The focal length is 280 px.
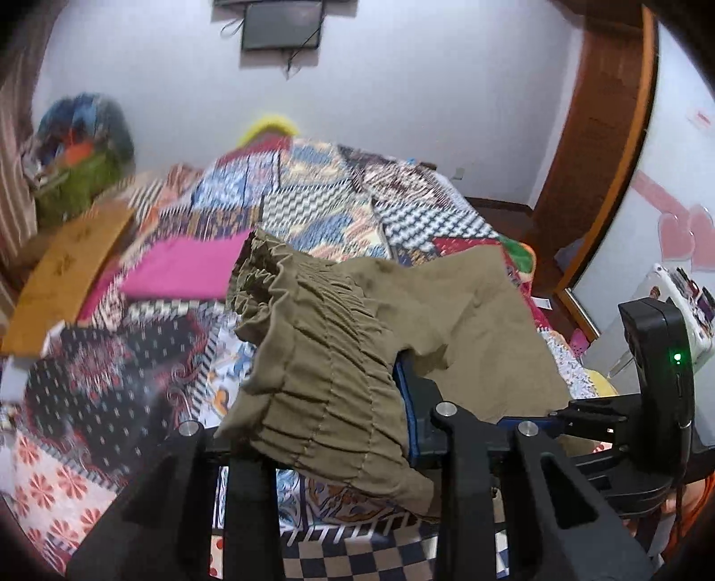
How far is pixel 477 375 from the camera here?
0.249m

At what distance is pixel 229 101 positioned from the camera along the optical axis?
109.4 cm

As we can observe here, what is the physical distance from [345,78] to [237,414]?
1600 mm

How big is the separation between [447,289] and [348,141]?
142.6 centimetres

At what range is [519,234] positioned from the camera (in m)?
1.736

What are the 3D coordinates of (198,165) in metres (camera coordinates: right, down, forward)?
(-0.931, -0.713, 1.283)

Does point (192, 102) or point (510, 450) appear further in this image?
point (192, 102)

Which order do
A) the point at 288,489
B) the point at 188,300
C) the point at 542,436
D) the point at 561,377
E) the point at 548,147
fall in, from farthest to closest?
the point at 548,147 → the point at 188,300 → the point at 561,377 → the point at 288,489 → the point at 542,436

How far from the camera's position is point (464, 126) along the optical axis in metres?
1.488

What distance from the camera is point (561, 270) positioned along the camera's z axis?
148.1cm

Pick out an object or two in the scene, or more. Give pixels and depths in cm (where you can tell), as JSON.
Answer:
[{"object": "bedspread", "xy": [321, 214]}, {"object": "folded pink cloth", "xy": [187, 267], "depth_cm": 36.8}, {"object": "gathered elastic waistband", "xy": [313, 340]}, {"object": "wooden board", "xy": [67, 278]}]

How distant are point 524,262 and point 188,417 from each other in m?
0.590

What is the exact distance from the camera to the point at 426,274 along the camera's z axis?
0.332 meters

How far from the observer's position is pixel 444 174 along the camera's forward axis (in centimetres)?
174.1

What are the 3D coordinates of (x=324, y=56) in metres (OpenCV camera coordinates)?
(-0.177, -1.207, 1.048)

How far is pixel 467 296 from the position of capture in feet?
1.034

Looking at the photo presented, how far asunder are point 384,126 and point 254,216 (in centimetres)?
126.0

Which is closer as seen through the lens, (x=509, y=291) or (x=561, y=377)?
(x=561, y=377)
